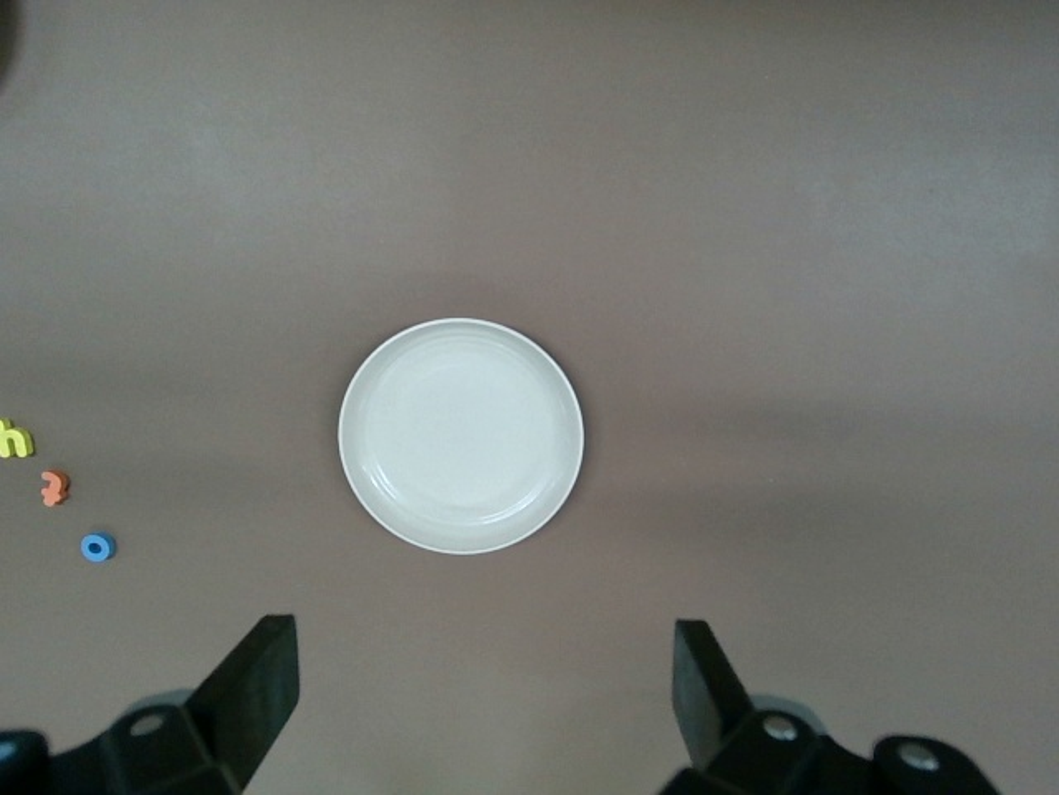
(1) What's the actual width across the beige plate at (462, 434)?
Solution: Maybe 20.1 centimeters.
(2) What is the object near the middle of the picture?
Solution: It is a round, whitish plate.
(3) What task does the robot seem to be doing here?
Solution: Possibly moving small letters onto a plate
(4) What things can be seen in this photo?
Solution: There is a pale round plate, a yellow letter-shaped piece, a small orange piece, a blue ring-shaped piece and two black gripper fingers.
